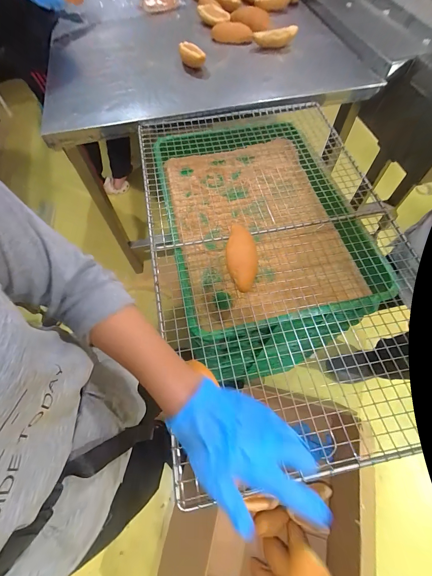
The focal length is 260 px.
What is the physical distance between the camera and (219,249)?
634 millimetres

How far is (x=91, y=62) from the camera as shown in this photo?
1070 millimetres

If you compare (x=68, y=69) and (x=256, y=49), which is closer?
(x=256, y=49)

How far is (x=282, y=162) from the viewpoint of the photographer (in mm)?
727

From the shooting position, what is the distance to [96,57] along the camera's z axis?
108.0 centimetres

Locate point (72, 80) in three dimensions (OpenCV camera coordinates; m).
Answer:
(-0.569, -0.826, 1.040)

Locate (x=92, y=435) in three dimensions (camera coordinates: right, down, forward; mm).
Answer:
(-139, 166, 294)

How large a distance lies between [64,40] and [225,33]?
0.61 m

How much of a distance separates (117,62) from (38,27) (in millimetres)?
285

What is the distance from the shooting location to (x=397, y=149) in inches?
37.80

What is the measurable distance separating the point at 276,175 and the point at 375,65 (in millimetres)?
543

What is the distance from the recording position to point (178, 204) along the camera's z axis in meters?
0.71

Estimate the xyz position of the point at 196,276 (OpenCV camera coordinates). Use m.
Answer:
(-0.045, -0.027, 0.607)

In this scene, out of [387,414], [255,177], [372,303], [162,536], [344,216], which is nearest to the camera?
[387,414]

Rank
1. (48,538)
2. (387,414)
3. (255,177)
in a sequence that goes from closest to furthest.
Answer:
(48,538), (387,414), (255,177)

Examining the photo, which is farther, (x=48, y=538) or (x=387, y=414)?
(x=387, y=414)

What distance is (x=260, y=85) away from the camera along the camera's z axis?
2.726 feet

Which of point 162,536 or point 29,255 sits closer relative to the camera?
point 29,255

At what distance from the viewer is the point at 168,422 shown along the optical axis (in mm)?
240

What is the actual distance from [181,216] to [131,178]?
1.32m

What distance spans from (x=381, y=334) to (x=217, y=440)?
369mm

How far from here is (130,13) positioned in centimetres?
106.2

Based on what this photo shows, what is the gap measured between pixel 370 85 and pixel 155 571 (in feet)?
5.55
